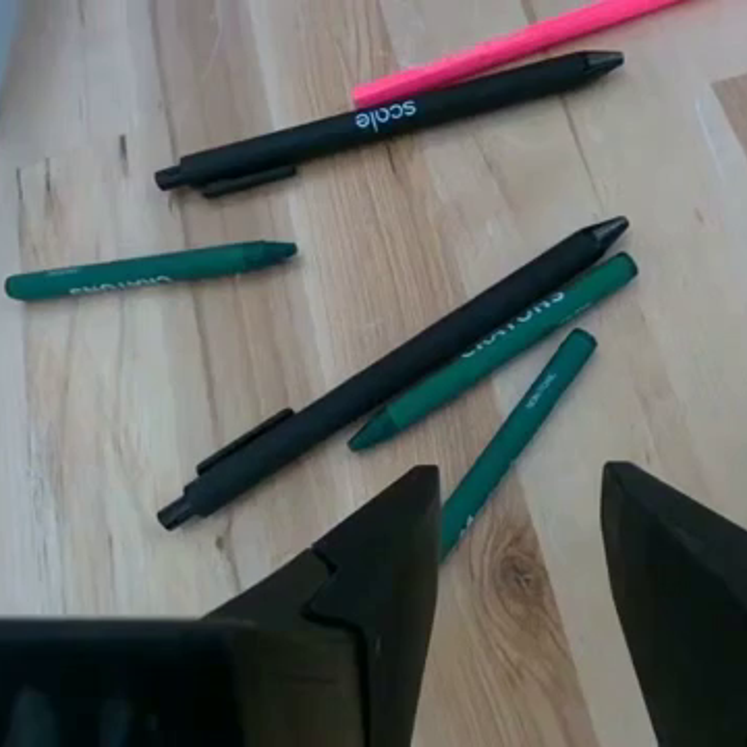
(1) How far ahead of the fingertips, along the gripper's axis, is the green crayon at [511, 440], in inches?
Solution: 2.2 inches
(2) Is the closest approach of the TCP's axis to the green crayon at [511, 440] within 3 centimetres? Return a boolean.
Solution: True
